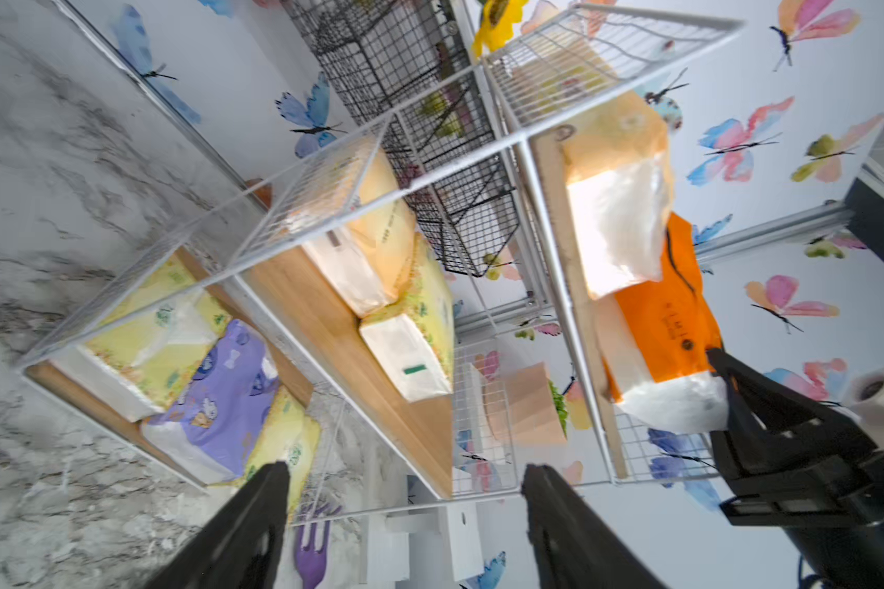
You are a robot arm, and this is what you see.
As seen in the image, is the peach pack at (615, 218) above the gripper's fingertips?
Yes
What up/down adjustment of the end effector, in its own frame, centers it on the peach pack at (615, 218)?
Up by 3.7 cm
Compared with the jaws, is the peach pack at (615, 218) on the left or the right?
Right
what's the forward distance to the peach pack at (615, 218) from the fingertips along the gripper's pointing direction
10.4 cm
